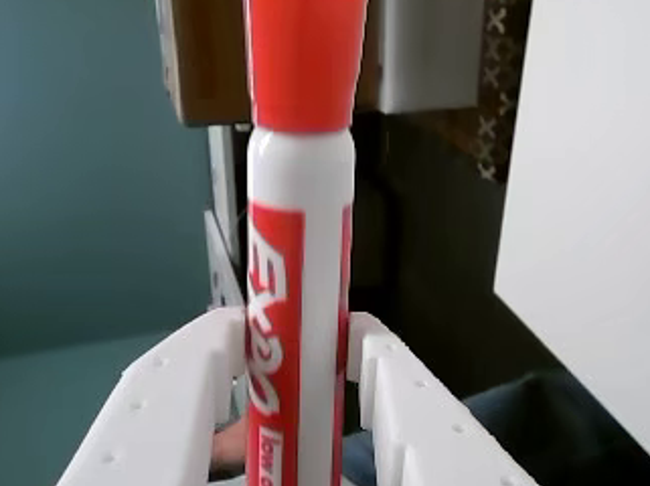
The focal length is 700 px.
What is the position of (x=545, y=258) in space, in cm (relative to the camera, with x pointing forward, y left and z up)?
(46.8, -14.5, -1.0)

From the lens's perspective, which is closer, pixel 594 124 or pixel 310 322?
pixel 310 322

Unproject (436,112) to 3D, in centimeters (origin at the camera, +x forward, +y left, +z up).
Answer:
(88.6, -14.0, 16.4)

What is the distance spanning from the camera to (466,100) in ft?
2.681

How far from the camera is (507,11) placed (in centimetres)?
74.9

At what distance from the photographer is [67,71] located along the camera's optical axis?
2480mm

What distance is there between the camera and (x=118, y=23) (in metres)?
2.454

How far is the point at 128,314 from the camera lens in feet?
9.772

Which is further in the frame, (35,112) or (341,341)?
(35,112)

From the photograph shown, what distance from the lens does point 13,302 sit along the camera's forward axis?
9.201ft

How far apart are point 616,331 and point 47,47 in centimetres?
243.1

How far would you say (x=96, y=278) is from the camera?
2853 millimetres

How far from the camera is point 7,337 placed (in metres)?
2.871

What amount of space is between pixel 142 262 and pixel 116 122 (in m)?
0.597

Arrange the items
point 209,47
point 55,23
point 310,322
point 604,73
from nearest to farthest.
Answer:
point 310,322 → point 604,73 → point 209,47 → point 55,23

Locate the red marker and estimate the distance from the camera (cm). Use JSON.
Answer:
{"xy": [298, 272], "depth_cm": 13.6}

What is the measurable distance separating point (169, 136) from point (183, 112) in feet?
6.473

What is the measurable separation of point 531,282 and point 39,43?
2349 millimetres
